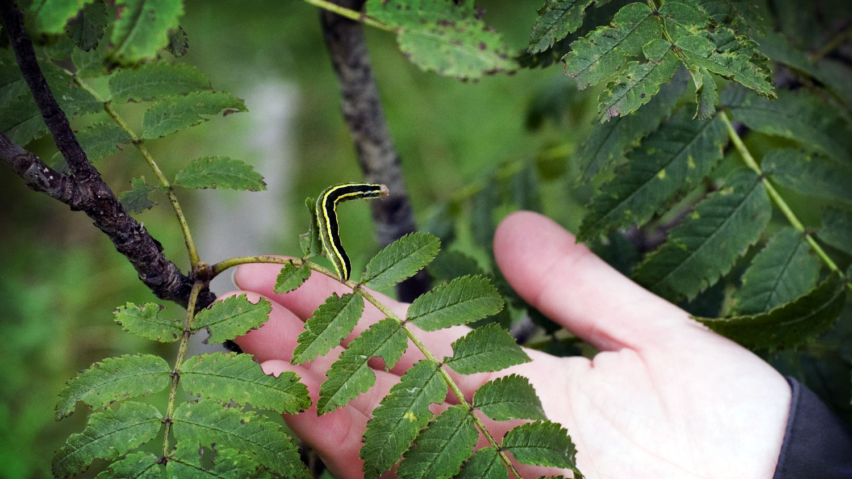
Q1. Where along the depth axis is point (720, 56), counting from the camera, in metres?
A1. Looks like 0.166 metres.

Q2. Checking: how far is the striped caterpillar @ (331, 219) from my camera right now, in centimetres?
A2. The camera is 20.5 centimetres from the striped caterpillar @ (331, 219).

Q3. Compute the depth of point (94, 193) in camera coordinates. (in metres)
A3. Point (94, 193) sits about 0.171 metres away.

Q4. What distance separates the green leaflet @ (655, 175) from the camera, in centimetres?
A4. It's roughly 22.2 centimetres from the lens.

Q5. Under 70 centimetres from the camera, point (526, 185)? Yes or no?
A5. Yes.

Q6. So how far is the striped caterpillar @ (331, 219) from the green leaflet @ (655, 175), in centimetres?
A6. 10.2 centimetres or so.

